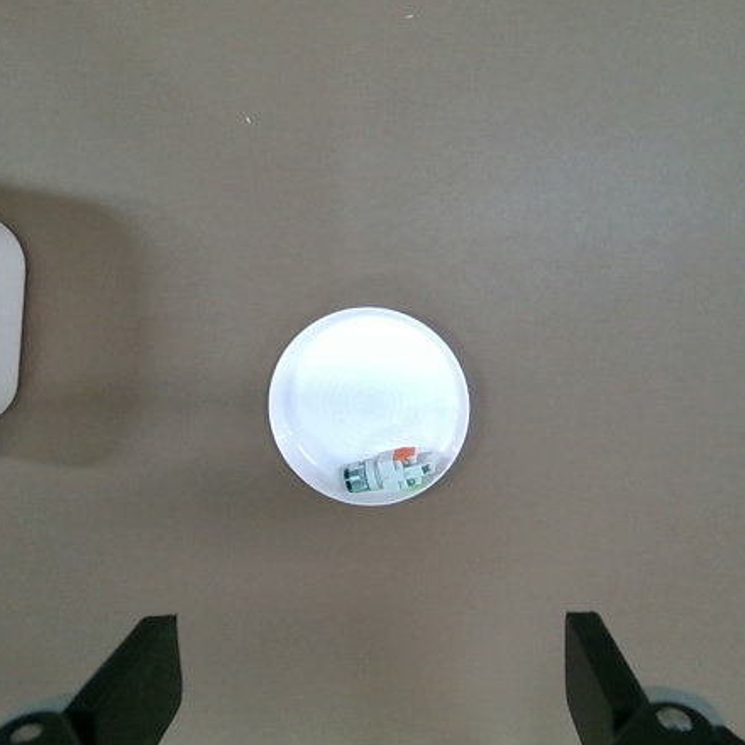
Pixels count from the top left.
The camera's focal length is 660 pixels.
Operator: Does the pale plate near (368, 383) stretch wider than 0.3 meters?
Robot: No.
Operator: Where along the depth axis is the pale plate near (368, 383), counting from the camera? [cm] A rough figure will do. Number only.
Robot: 61
